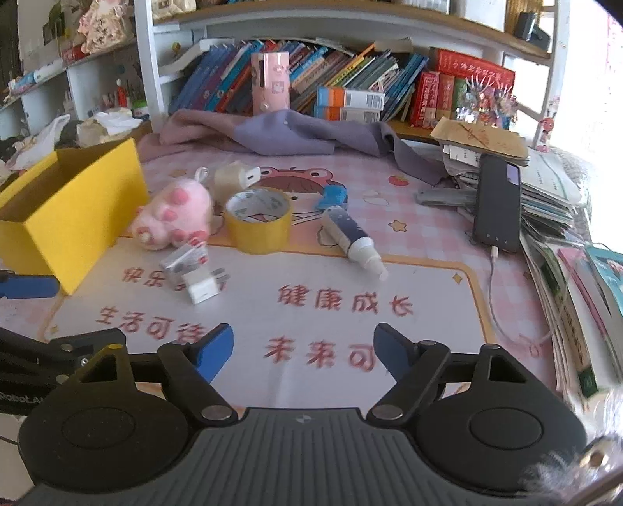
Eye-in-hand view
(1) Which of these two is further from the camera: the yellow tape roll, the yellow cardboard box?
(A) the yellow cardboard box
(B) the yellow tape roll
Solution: B
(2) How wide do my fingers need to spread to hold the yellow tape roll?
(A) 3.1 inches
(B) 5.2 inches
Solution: A
